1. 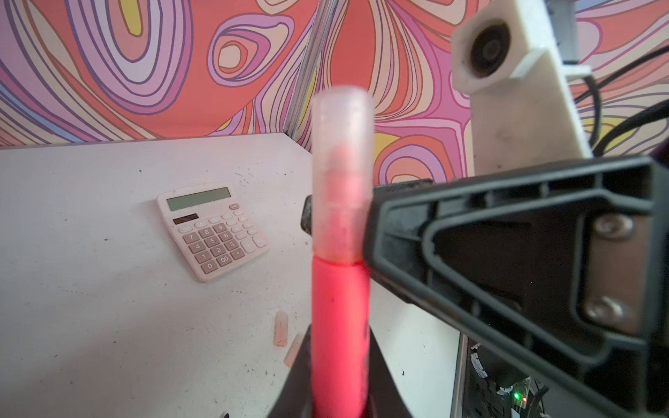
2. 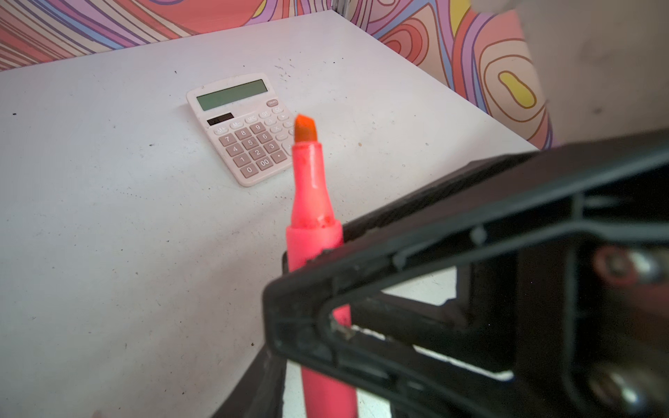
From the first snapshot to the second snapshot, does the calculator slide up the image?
Yes
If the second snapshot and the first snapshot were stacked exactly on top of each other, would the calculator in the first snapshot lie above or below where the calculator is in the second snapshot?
Below
